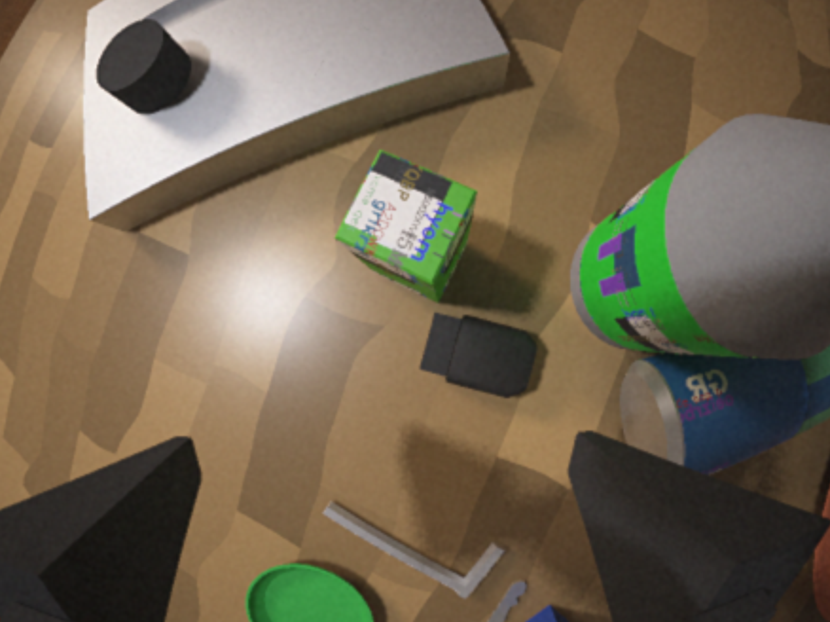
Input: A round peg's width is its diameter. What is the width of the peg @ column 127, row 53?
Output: roughly 0.04 m
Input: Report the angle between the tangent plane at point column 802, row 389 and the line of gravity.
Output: roughly 90 deg
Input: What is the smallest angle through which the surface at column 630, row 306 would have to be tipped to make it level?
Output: roughly 90 deg
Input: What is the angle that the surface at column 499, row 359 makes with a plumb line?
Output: roughly 90 deg
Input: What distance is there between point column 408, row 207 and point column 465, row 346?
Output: roughly 0.07 m
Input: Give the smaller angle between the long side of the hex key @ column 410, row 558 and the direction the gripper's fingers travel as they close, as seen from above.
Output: roughly 32 deg
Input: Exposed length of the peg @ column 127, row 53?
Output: roughly 0.03 m
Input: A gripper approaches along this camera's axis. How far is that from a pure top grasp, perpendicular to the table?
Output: roughly 5 deg
